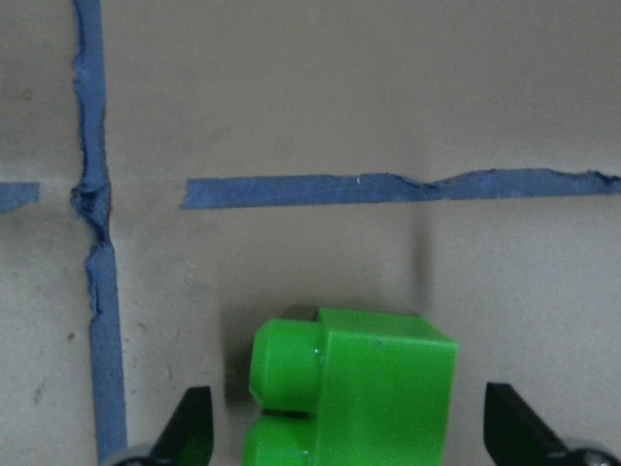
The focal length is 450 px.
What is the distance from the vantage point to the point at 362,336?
12.6cm

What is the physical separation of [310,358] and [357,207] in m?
0.055

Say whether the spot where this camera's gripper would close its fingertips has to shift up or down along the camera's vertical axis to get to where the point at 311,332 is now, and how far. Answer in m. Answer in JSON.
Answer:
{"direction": "up", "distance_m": 0.028}

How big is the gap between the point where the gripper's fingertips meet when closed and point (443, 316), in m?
0.045

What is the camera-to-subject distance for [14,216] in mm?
146

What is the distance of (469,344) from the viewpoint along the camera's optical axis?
0.163 m

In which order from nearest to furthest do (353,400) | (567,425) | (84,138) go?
(353,400)
(84,138)
(567,425)

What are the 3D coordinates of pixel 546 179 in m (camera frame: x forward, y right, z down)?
(0.161, 0.084, -0.019)

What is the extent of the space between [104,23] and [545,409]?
205mm

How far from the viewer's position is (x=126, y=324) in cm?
15.2

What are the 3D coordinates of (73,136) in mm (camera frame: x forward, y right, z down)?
(146, -78, -31)

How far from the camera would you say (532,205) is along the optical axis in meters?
0.161

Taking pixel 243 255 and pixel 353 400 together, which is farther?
pixel 243 255

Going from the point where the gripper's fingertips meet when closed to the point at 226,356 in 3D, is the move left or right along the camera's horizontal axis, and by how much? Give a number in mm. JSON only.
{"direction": "left", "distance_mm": 41}

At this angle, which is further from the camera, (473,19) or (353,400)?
(473,19)

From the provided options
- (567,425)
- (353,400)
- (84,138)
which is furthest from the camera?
(567,425)

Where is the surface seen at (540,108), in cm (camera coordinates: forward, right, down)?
(15.9, 8.1, -4.4)

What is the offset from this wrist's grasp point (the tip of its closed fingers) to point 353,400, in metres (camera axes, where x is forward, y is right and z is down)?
(-0.034, 0.000, -0.011)

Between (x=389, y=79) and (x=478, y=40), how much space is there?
0.112 feet

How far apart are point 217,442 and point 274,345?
0.054m

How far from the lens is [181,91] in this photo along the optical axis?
0.148 m

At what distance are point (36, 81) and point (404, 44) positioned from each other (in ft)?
0.397

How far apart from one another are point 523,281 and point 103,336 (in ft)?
0.486

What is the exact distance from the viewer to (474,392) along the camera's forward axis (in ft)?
0.539

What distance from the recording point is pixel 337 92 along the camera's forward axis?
0.501 ft

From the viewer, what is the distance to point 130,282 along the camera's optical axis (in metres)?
0.151
